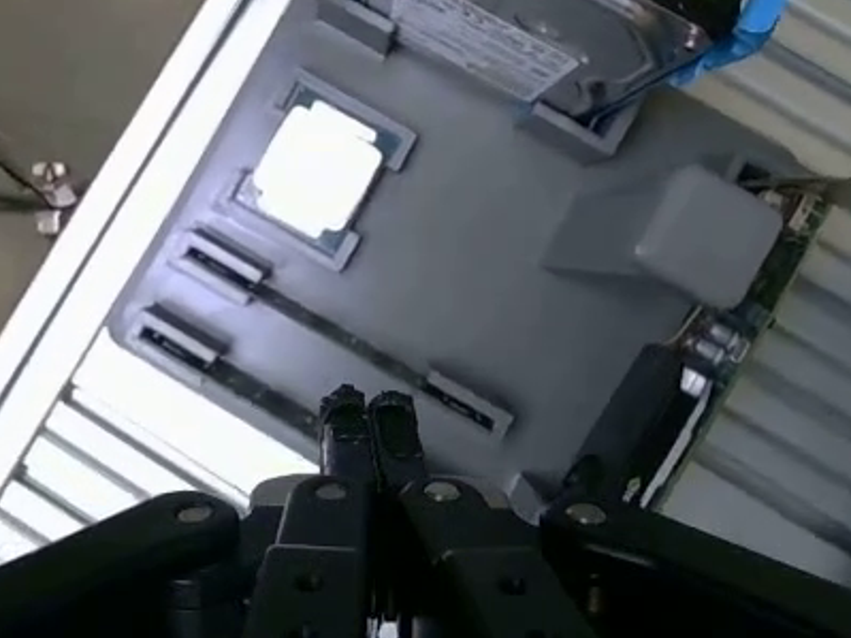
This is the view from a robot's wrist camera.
Discarding the one that sits lower in the picture, which of the square silver processor or the thin strip is kept?
Answer:
the square silver processor
If this photo were flipped upside down, would the thin strip appear below the square silver processor?
Answer:
no
